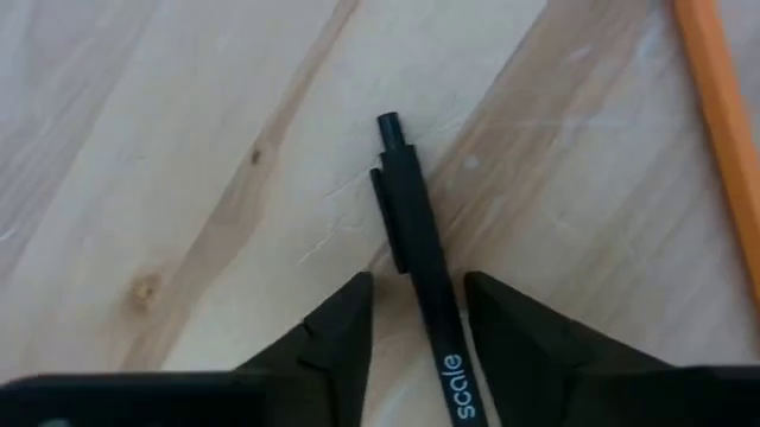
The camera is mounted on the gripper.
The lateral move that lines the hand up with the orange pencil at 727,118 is 57 mm right.
